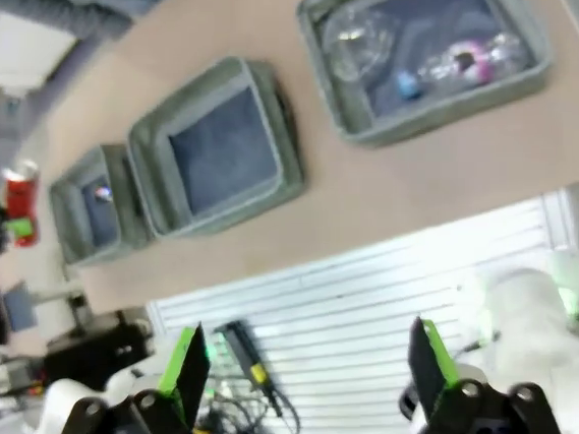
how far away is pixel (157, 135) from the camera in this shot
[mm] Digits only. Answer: 675
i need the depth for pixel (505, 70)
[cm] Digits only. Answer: 36.0
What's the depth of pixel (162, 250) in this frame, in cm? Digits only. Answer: 73.2
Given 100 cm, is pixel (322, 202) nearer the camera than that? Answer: yes
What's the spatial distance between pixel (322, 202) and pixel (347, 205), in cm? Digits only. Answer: 4.0
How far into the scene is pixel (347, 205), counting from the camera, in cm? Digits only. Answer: 53.3
